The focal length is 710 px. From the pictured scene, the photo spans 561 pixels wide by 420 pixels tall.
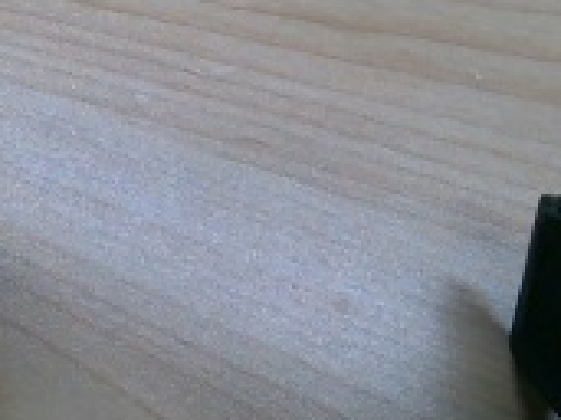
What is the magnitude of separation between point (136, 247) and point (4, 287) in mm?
20

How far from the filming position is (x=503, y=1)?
0.137 m

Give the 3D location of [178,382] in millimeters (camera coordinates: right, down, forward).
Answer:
(-14, 24, 96)

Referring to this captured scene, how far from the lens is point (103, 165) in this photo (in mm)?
109

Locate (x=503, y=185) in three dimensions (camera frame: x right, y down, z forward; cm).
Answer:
(3.4, -0.4, 11.9)

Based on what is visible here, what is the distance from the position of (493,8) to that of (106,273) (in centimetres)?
8.5

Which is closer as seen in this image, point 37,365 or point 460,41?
point 37,365

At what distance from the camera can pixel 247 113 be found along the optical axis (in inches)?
4.63

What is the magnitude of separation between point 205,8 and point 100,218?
0.045m

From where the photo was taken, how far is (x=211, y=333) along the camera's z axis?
0.100 m

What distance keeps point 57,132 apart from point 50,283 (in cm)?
2.6

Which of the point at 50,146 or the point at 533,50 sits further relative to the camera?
the point at 533,50

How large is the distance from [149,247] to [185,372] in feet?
0.063

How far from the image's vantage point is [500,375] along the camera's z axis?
10.5 cm

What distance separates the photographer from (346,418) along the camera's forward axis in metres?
0.098

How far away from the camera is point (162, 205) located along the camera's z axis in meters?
0.108

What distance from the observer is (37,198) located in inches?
4.12

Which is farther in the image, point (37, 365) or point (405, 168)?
point (405, 168)

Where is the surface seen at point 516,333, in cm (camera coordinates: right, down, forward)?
(3.2, 1.7, 10.5)

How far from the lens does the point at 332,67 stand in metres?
0.124

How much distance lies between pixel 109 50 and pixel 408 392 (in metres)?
0.072
